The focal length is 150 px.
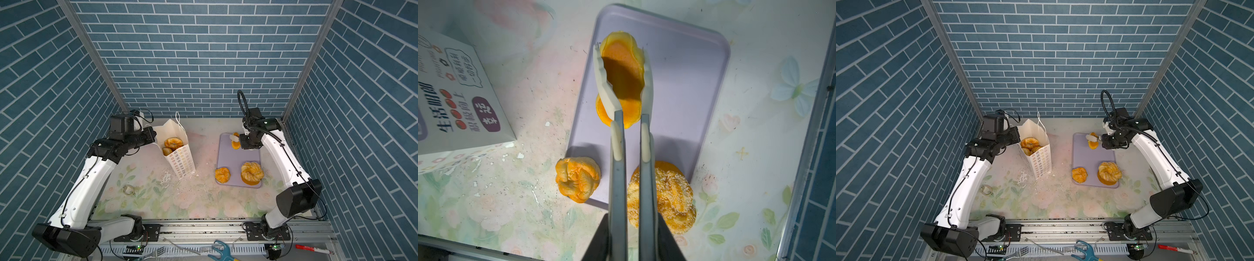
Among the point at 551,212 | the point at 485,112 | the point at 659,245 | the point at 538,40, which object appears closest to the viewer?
the point at 659,245

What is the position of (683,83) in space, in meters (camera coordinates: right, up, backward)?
(0.109, 0.102, -0.303)

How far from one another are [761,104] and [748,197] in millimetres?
184

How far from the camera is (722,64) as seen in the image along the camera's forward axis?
11.68 inches

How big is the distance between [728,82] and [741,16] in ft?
0.396

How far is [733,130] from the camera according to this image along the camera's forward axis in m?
0.308

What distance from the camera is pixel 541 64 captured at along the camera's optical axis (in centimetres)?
31.6

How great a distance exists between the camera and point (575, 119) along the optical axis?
1.039 feet

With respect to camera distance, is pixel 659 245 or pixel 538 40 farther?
pixel 538 40

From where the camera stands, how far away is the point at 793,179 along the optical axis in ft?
1.018

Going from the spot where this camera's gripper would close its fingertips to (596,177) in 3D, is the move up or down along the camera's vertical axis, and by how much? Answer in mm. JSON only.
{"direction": "down", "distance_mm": 27}

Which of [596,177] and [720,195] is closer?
[596,177]

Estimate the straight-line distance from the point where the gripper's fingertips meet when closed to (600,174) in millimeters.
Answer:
235

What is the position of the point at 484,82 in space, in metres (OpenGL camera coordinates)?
(-0.310, 0.107, -0.311)

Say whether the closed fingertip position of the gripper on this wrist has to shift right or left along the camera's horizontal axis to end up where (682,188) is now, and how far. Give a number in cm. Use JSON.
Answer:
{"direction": "right", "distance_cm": 8.3}

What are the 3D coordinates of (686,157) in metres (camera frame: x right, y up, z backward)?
(0.119, -0.042, -0.313)

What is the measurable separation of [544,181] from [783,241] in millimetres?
564

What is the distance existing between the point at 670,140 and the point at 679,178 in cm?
9.2

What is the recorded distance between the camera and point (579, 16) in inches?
11.97

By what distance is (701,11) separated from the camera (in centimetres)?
29.3

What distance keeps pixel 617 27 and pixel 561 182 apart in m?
0.311

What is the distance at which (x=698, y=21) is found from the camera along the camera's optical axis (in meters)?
0.294

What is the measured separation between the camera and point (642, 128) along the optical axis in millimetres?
94

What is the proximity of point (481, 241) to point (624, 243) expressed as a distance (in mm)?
502

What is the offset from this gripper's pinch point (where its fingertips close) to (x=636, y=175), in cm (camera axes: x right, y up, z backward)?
(1.1, -1.2, -15.7)

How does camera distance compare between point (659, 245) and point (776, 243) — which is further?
point (776, 243)

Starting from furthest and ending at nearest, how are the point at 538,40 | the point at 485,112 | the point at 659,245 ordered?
the point at 538,40 → the point at 485,112 → the point at 659,245
